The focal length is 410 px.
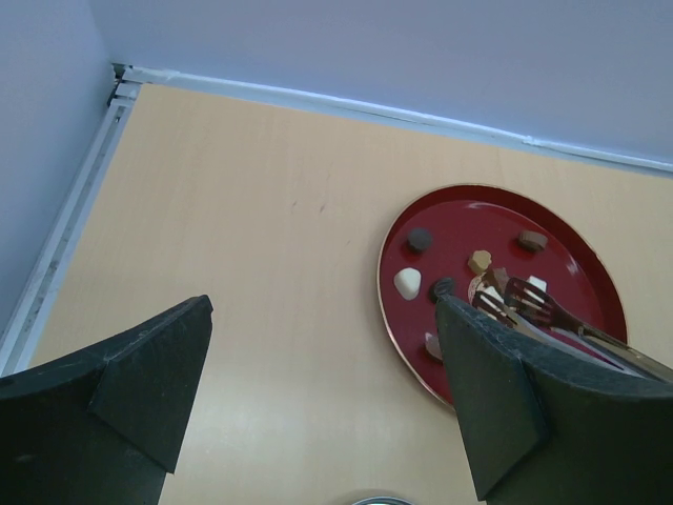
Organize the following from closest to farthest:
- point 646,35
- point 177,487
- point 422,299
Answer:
point 177,487, point 422,299, point 646,35

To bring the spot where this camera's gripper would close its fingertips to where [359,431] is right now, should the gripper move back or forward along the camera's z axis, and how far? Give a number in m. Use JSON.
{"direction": "forward", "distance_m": 0.238}

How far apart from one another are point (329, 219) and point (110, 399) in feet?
1.357

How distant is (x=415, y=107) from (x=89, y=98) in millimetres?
441

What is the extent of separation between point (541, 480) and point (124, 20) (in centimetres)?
63.7

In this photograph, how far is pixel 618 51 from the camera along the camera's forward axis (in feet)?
1.703

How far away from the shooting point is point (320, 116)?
567 mm

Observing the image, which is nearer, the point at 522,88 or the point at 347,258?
the point at 347,258

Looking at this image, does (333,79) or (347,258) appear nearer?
(347,258)

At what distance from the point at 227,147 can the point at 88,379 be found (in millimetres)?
472

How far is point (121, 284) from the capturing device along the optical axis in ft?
1.349

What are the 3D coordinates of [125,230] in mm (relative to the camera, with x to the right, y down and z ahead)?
(-229, -29, 438)

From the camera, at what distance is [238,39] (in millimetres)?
533

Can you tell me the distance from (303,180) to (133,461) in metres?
0.440

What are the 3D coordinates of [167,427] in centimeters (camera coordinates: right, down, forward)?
(-4.7, 4.7, 11.3)

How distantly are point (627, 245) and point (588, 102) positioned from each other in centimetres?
21.2

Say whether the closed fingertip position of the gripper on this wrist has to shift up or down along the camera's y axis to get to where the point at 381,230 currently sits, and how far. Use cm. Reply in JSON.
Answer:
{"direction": "up", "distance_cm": 4.9}

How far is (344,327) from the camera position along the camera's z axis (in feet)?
1.419

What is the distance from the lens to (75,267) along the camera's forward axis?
0.411 meters

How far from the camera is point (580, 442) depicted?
0.062 metres

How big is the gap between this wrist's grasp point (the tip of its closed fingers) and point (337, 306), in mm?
295

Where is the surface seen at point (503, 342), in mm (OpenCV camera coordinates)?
(38, 20, 96)

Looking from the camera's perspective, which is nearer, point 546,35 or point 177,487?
point 177,487

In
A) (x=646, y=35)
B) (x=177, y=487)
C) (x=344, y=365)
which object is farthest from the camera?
(x=646, y=35)

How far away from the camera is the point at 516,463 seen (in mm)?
85

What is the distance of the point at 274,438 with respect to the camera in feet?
1.222

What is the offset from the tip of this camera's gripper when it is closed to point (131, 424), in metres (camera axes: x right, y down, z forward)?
(-0.042, 0.022, -0.056)
